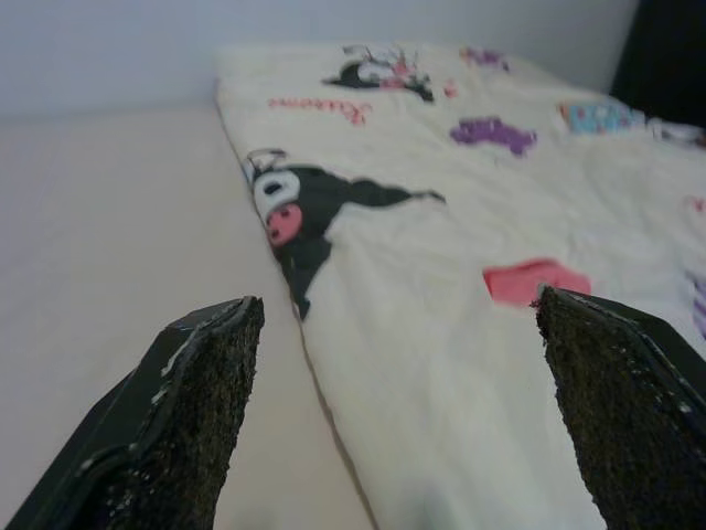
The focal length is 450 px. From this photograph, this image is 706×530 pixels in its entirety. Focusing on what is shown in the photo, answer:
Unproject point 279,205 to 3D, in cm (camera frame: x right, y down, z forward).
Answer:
(-6.9, -5.3, 40.8)

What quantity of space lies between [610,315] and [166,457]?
0.246 feet

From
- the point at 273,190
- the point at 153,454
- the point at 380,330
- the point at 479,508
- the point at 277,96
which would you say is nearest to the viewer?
the point at 153,454

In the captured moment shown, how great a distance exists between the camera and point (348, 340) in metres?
0.283

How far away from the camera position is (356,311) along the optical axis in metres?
0.294

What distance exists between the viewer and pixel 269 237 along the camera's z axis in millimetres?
403

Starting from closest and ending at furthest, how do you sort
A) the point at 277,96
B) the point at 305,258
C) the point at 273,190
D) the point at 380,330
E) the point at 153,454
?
1. the point at 153,454
2. the point at 380,330
3. the point at 305,258
4. the point at 273,190
5. the point at 277,96

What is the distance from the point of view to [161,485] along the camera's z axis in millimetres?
61

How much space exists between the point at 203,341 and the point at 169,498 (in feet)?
0.076

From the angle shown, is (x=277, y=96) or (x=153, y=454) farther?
(x=277, y=96)

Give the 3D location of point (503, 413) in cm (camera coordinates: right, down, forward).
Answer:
(7.4, 7.4, 22.4)

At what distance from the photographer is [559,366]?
0.096 metres

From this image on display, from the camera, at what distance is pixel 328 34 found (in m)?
0.819

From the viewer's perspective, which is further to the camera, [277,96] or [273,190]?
[277,96]

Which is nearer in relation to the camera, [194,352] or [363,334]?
[194,352]

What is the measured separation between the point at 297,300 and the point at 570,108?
555 mm

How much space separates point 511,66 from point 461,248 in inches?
25.17

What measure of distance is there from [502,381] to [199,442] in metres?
0.199

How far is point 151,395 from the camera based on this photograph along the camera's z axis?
2.49 inches

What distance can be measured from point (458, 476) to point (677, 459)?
0.515 feet

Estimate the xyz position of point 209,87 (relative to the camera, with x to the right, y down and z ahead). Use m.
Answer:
(-0.268, -0.322, 0.813)

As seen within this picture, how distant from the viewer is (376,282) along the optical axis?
1.024 feet

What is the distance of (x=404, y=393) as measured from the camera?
0.242m
